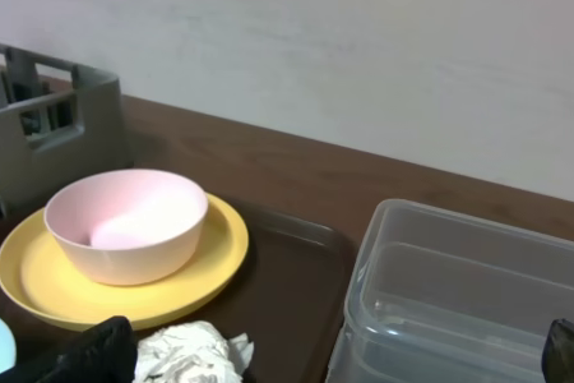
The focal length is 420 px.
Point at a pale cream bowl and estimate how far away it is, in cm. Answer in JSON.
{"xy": [124, 217], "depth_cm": 36.4}
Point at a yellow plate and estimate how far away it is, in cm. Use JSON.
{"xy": [73, 301], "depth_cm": 29.4}
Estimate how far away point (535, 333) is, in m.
0.324
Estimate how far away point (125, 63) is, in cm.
64.7
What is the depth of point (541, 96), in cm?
52.2
